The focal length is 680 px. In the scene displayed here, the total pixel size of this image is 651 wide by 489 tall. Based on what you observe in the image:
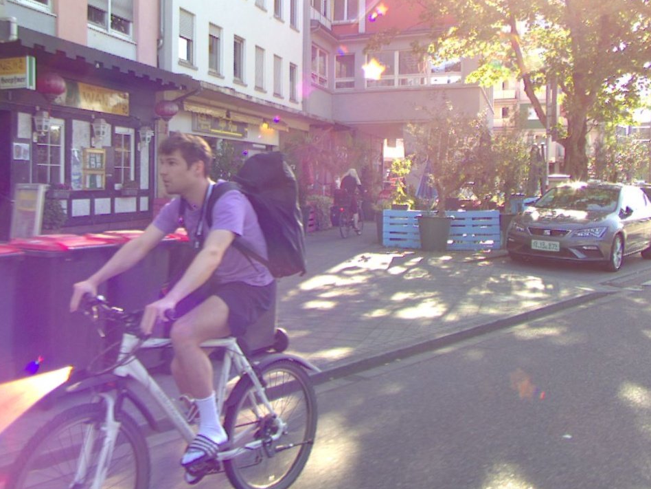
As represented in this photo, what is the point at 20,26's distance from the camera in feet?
39.8

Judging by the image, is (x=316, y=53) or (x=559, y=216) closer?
(x=559, y=216)

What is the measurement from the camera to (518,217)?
13.2 metres

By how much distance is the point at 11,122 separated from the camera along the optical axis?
39.4 ft

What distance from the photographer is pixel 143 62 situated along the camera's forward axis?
16.5m

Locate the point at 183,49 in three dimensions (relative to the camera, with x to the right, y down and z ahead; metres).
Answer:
(-4.19, -5.55, 19.54)

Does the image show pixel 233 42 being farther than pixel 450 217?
Yes

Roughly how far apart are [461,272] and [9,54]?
26.9 feet

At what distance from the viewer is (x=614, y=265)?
41.3 ft

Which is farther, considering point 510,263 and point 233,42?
point 233,42

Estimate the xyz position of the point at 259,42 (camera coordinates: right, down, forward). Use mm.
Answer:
(-2366, -7022, 24302)

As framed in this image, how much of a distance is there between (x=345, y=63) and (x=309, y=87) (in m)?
5.68

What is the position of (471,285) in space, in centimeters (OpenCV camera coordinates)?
(193, 51, 987)

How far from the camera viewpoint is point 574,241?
12.3m

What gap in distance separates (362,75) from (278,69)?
7.74 m

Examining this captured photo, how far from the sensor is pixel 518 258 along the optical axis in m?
13.2

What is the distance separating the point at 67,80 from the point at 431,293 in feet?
29.2

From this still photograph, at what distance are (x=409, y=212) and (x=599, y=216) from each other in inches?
164

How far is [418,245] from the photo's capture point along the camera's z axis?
15346 mm

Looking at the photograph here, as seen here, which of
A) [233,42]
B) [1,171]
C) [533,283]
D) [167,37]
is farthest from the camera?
[233,42]

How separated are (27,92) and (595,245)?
34.5 ft

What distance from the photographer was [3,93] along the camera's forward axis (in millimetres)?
11745

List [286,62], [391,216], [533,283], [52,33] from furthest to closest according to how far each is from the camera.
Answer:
[286,62] > [391,216] > [52,33] > [533,283]
